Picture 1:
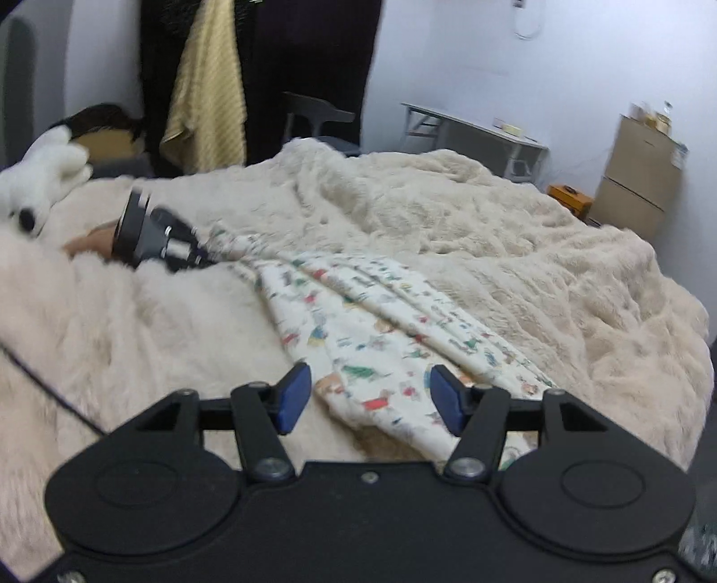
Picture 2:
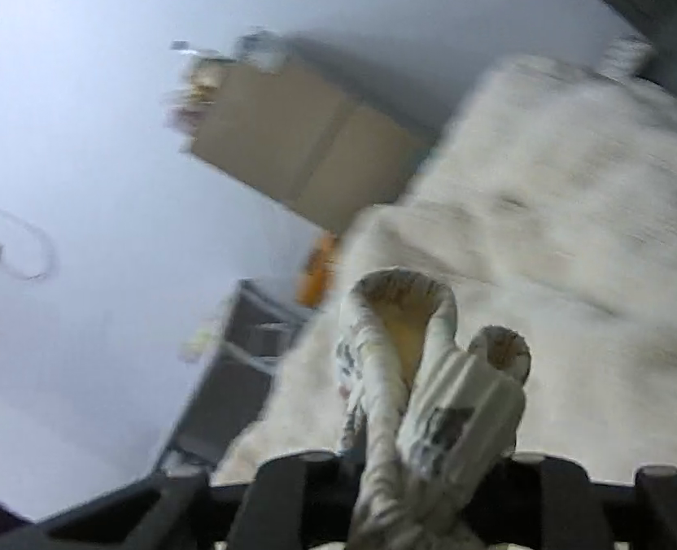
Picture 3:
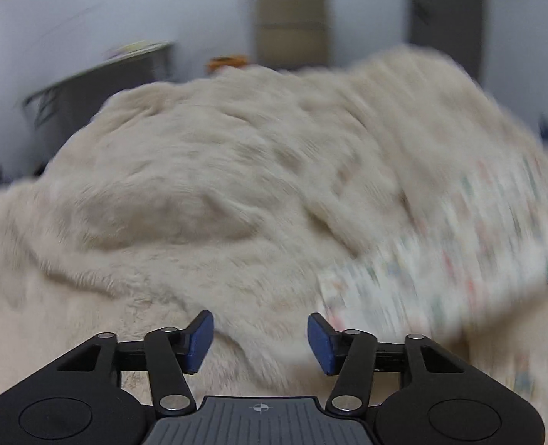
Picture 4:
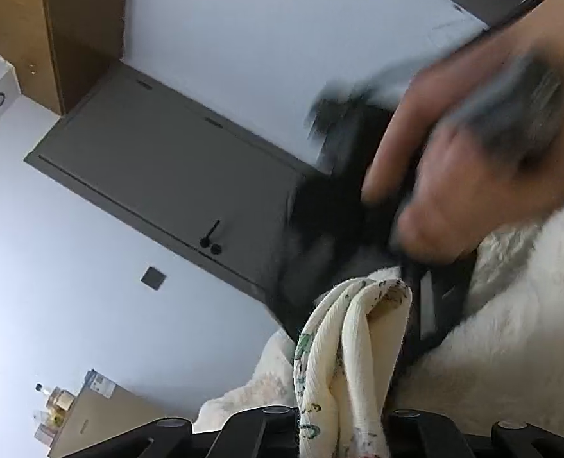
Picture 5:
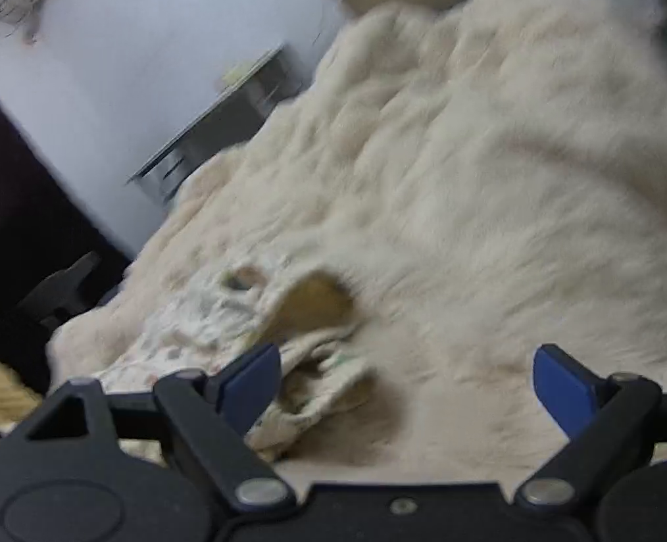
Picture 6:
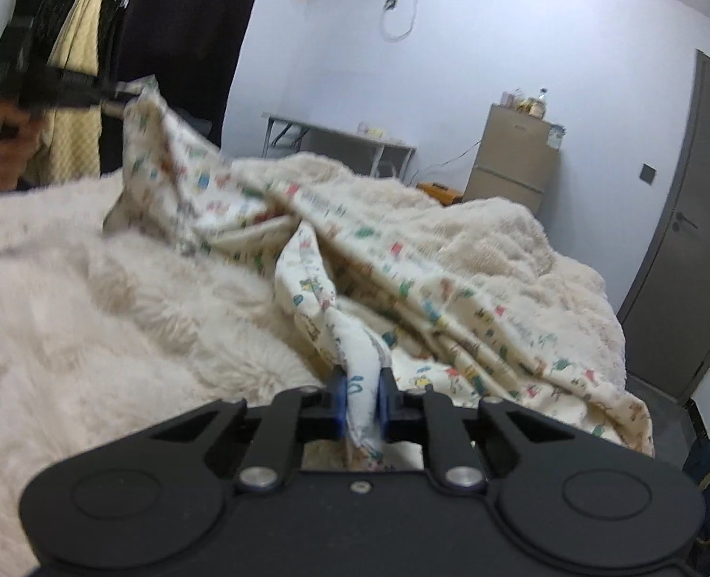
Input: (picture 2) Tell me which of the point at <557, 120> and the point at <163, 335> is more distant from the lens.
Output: point at <163, 335>
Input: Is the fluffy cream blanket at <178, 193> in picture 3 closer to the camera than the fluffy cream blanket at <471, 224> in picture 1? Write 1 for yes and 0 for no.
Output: 1
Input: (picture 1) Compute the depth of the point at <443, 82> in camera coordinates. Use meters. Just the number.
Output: 2.3
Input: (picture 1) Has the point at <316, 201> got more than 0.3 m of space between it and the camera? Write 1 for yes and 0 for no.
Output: 1
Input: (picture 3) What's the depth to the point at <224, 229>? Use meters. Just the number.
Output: 0.4
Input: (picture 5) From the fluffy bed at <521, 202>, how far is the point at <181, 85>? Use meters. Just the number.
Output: 2.6
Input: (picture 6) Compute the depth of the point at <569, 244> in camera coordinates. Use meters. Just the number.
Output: 1.8
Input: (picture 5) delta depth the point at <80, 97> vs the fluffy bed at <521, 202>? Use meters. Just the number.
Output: 2.4
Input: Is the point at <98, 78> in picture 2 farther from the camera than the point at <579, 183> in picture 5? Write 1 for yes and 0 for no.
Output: 1
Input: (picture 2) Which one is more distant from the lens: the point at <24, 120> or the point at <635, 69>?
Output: point at <24, 120>
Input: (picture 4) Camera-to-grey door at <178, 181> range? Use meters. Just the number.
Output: 2.5
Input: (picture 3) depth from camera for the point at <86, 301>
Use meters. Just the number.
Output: 0.3
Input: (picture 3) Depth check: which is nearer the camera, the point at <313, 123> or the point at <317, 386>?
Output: point at <317, 386>
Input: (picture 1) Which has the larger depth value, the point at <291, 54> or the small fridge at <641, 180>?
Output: point at <291, 54>
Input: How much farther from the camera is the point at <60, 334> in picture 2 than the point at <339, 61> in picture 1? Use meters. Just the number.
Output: 0.6
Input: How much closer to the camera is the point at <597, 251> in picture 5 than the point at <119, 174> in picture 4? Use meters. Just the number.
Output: 2.2
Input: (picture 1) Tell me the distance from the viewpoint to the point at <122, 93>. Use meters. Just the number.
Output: 1.3
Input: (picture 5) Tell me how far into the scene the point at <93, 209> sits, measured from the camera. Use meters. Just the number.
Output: 2.6
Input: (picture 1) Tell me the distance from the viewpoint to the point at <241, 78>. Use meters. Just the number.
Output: 1.3
